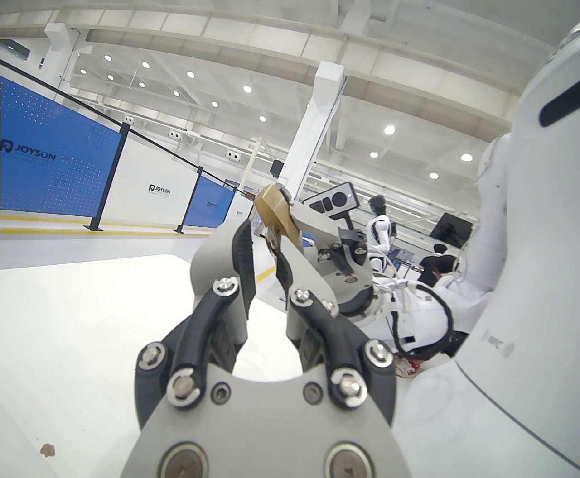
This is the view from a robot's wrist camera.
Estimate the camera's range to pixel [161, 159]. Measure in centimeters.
265.1 centimeters.

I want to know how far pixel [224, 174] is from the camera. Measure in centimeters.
824.8 centimeters.

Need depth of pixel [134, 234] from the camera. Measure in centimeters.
251.1 centimeters.

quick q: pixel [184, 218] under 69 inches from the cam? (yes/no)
No.

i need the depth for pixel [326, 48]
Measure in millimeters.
5902 millimeters.

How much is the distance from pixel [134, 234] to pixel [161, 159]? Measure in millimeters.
976 millimeters.

